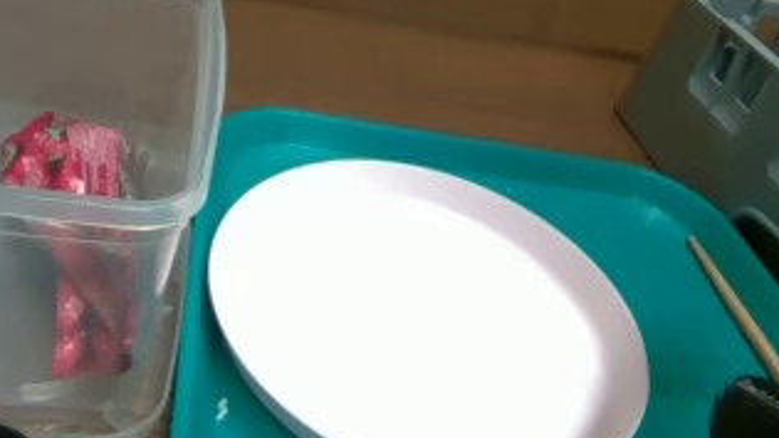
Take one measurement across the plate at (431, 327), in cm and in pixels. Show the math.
Real span ≈ 18.1 cm
Edge pixels: (211, 251), (642, 413)
Apparent span = √((642 - 211)² + (413 - 251)²) = 460 px
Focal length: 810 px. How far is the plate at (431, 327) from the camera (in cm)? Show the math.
Distance = focal length × real span / apparent span = 810 × 18.1 / 460 = 31.9 cm
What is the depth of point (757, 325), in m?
0.400
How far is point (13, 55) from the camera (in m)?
0.374
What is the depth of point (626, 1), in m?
0.656
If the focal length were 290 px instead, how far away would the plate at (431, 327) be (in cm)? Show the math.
Distance = focal length × real span / apparent span = 290 × 18.1 / 460 = 11.4 cm
